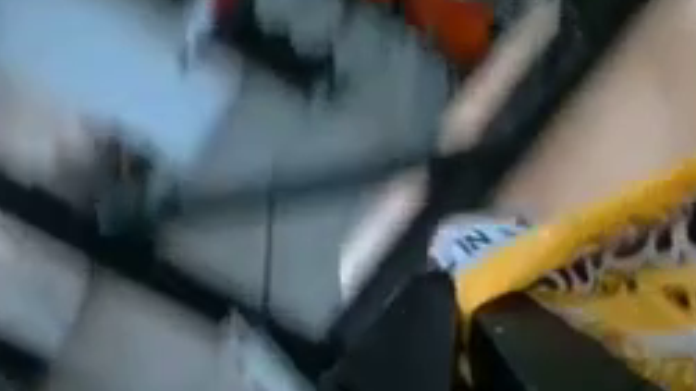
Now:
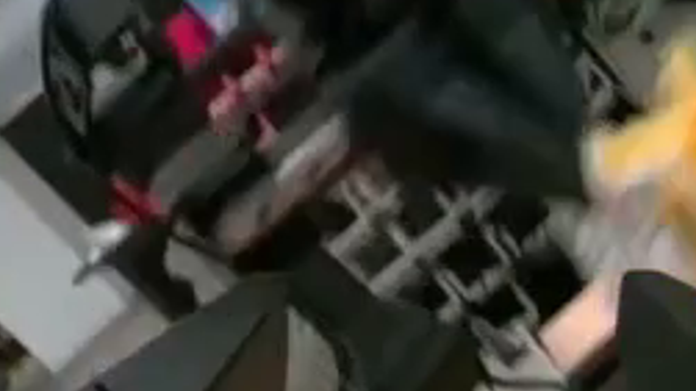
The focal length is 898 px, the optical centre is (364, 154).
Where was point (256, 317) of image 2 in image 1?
on the gripper
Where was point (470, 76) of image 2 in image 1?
moved
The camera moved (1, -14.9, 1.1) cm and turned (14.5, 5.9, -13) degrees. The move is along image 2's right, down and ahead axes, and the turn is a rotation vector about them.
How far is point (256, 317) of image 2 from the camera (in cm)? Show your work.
Same point in image 1: it moves with the camera, so can't triangulate
Estimated depth: about 9.0 cm
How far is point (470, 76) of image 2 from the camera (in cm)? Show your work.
Same point in image 1: it moved, so can't triangulate
Estimated depth: about 25.2 cm
